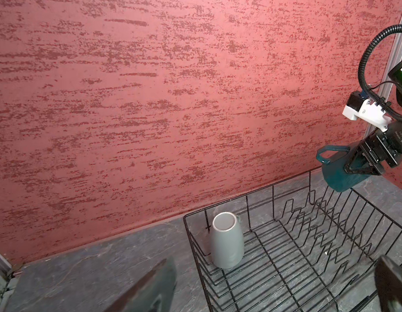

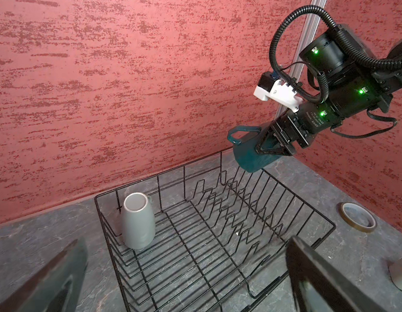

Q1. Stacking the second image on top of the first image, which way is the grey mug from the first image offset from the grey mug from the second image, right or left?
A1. right

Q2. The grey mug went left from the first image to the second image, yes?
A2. yes

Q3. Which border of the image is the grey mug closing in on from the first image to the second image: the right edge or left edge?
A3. left edge

